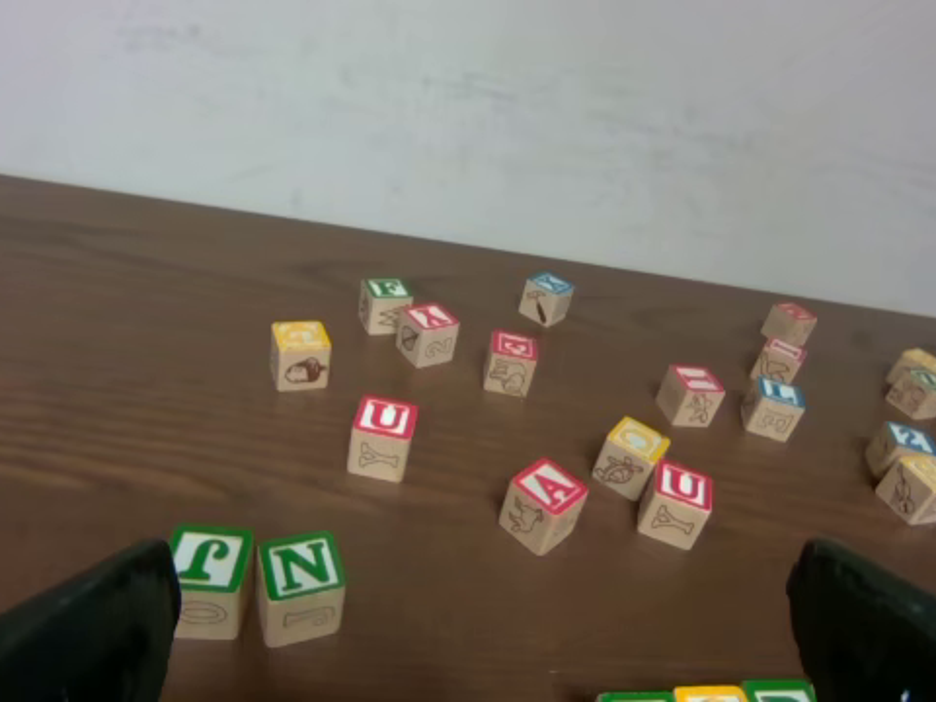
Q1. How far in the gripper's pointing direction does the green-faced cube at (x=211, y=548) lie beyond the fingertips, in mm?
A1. ~114 mm

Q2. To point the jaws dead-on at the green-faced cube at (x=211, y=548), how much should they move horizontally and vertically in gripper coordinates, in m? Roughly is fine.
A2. Left 0.10 m / down 0.10 m

